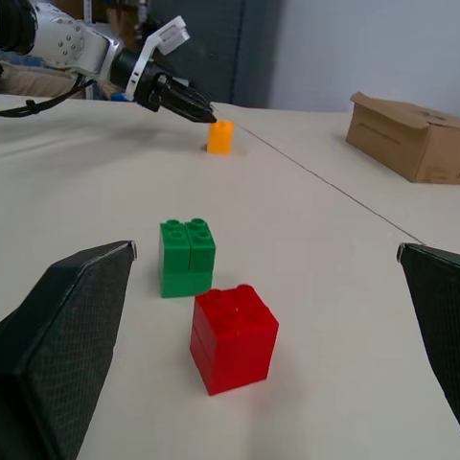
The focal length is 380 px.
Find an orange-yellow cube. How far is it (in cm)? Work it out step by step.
Pixel: (221, 137)
Opposite edges: (218, 154), (222, 121)
Apparent size = √((222 − 218)² + (154 − 121)²) = 33 px
Real size ≈ 4.4 cm
Distance = focal length × real size ÷ apparent size = 380 × 4.4 ÷ 33 = 50.7 cm
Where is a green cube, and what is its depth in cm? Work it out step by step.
Pixel: (187, 257)
Opposite edges: (187, 221), (187, 296)
Apparent size = 296 − 221 = 75 px
Real size ≈ 4.7 cm
Distance = focal length × real size ÷ apparent size = 380 × 4.7 ÷ 75 = 23.8 cm
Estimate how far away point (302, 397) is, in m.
0.18
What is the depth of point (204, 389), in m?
0.18
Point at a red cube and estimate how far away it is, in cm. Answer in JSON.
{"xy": [232, 335], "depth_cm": 16.3}
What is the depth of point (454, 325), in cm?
7.5
